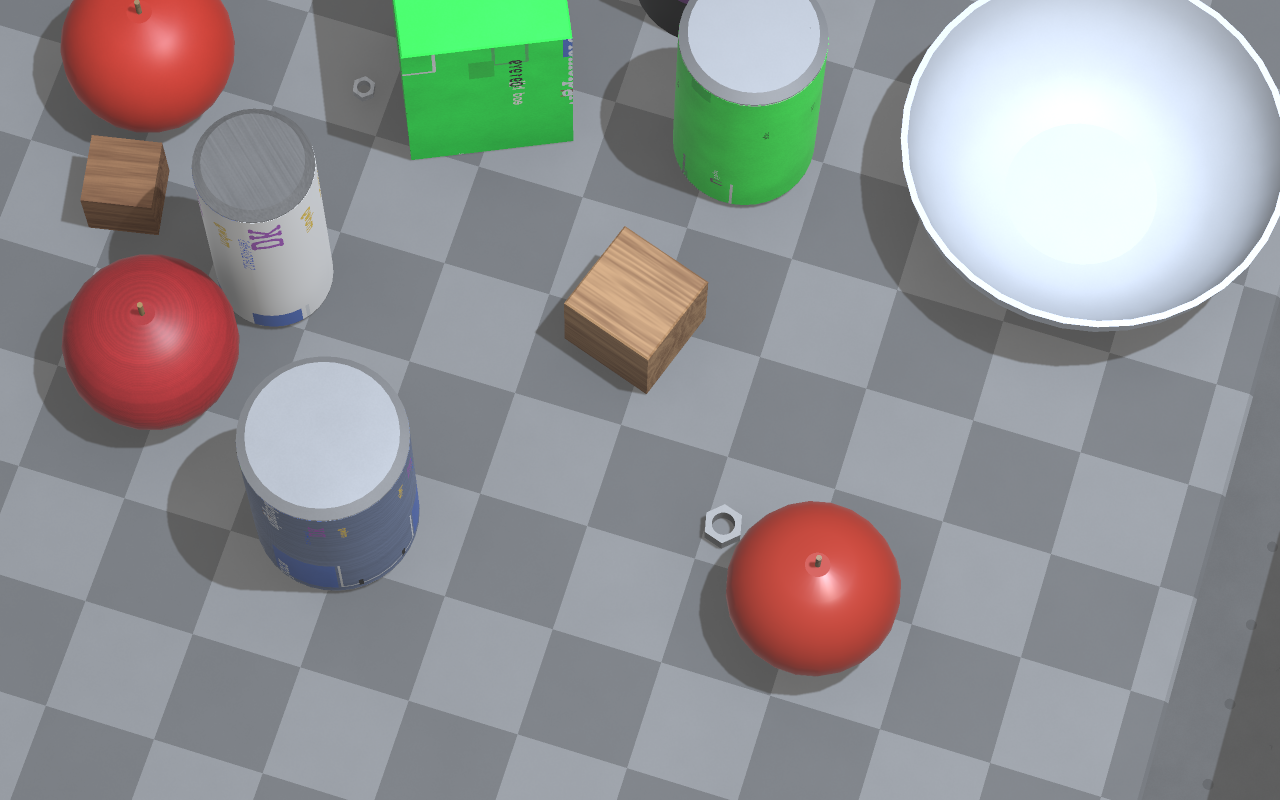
Q: what is distance of the cube at [125, 185] to the camera
In m, please.
A: 1.77
Q: Could you estimate how far the nut at [724, 514] is from the camera, in m?
A: 1.75
Q: depth from camera for the point at [1077, 55]
In m, please.
A: 1.81
Q: Depth estimate for the can at [748, 95], please. In m, please.
A: 1.69
Q: How far is the point at [685, 509] from me, looking through this camera, in m?
A: 1.75
Q: Depth reading at the point at [427, 236], in m?
A: 1.80
